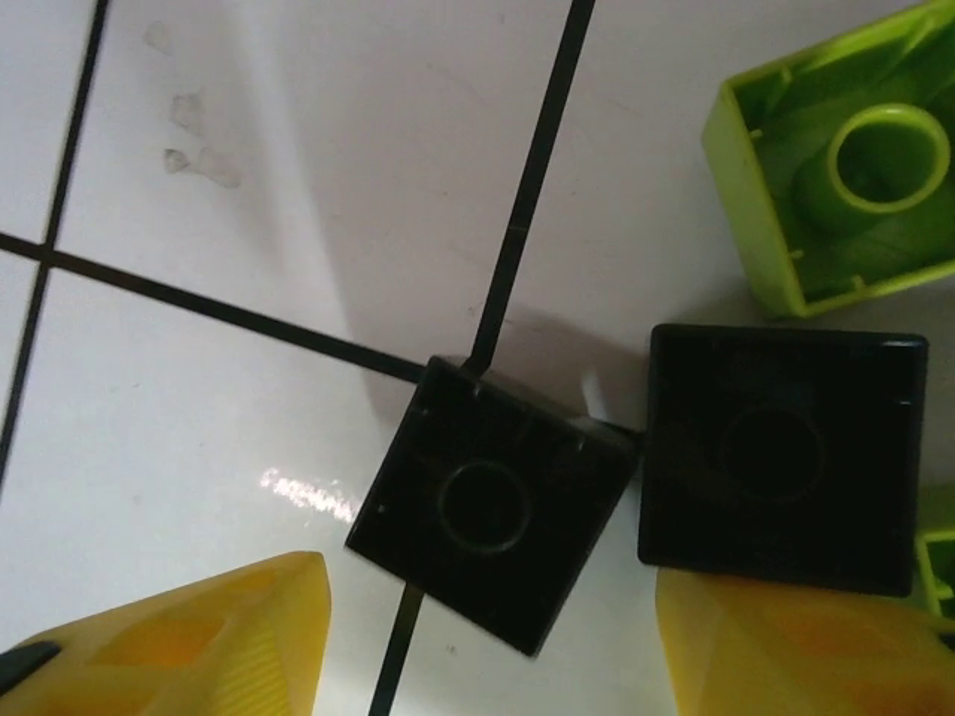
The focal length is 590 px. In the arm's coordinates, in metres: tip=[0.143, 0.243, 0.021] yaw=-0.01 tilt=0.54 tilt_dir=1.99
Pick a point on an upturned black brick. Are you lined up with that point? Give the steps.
Upturned black brick: at (488, 504)
Where the gripper would land: (490, 581)
Offset right in the image ~ 0.003 m
Offset up in the image ~ 0.014 m
Image right, in the arm's axes = (cos(yaw), sin(yaw)) = (cos(-0.01), sin(-0.01)) = (1.000, -0.010)
Image up, in the arm's axes = (-sin(yaw), cos(yaw)) = (0.010, 1.000)
Move = offset right * image right + offset up * image up = 0.003 * (1.000, -0.010) + 0.014 * (0.010, 1.000) = (0.003, 0.014) m
New position = tip + move = (0.143, 0.243) + (0.003, 0.014) = (0.146, 0.257) m
Distance to move = sqrt(0.003**2 + 0.014**2) = 0.014 m
Lined up (within 0.02 m)? 0.014 < 0.02, so yes
